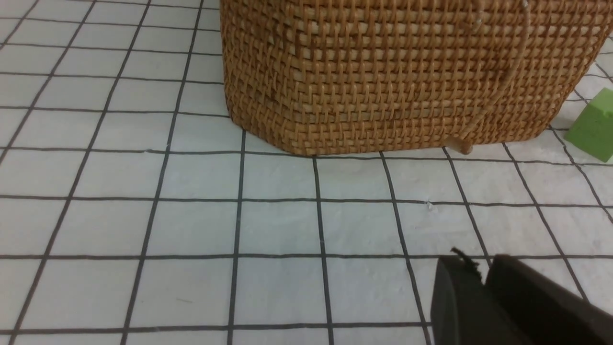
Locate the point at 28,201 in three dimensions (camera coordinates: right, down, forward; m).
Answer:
(-0.156, 0.013, 0.241)

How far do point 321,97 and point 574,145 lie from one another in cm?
20.9

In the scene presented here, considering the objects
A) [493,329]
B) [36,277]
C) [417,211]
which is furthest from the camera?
[417,211]

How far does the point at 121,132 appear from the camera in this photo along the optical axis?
0.941 ft

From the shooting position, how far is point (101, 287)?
21.2 cm

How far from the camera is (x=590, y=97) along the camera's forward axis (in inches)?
14.89

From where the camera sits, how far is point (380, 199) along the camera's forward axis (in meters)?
0.270

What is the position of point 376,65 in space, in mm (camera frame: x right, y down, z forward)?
(38, -64, 248)

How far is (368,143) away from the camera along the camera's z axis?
0.947 ft

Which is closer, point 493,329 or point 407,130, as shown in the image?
point 493,329

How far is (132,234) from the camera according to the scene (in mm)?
234

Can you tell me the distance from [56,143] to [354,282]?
0.204 meters

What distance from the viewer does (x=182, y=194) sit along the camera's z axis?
0.840 feet

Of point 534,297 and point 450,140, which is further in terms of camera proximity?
point 450,140

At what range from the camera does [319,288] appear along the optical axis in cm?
22.4

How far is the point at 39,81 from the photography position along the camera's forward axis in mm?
314

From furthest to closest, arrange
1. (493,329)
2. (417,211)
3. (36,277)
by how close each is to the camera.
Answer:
(417,211)
(36,277)
(493,329)

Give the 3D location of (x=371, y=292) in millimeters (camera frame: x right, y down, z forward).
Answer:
(33, 60, 225)

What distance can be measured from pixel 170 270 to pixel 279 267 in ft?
0.183

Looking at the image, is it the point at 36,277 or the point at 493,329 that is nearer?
the point at 493,329

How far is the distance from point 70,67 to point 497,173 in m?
0.321

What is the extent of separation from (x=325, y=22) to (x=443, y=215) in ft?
0.441

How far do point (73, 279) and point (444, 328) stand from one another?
0.611 ft
